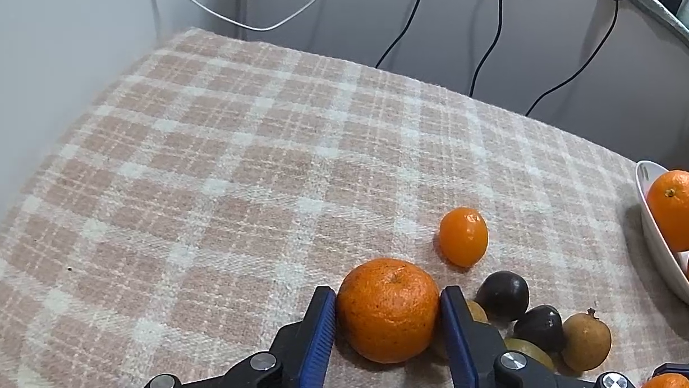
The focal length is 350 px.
the big orange at (387,301) real width (mm) = 34
distance the plate at (670,263) to the big orange at (387,301) (mm) = 210
